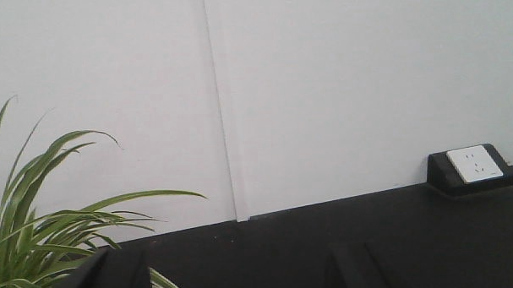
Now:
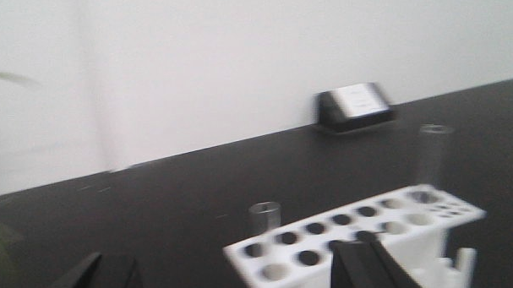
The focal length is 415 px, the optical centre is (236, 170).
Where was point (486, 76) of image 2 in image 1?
out of view
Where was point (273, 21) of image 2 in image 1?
[390, 90]
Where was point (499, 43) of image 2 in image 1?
out of view
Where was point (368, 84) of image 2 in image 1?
[482, 147]
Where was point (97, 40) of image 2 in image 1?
[233, 114]
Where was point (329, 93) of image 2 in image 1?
[442, 155]
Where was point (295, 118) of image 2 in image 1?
[407, 177]
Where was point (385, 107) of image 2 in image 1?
[501, 173]
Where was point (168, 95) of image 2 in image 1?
[288, 156]
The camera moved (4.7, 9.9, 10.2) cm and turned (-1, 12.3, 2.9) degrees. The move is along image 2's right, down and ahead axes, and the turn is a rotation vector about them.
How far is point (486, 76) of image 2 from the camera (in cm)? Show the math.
In image 1: out of view, so can't triangulate
Estimated depth ≈ 109.9 cm
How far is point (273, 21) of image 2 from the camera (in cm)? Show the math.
In image 1: (390, 90)
Lens distortion: small
With the camera's turn undone = (390, 90) rotated by (1, -12.3, -2.9) degrees = (291, 82)
Shift in y = 82 − 21 = 61 px
Pixels from centre = 82 − 170 = -88 px
Depth = (focal length × move down − pixels from centre × move ahead) / shift = (415 × 9.9 − (-88) × 10.2) / 61 = (4108.5 − (-897.6)) / 61 = 5006.1 / 61 = 82.1 cm
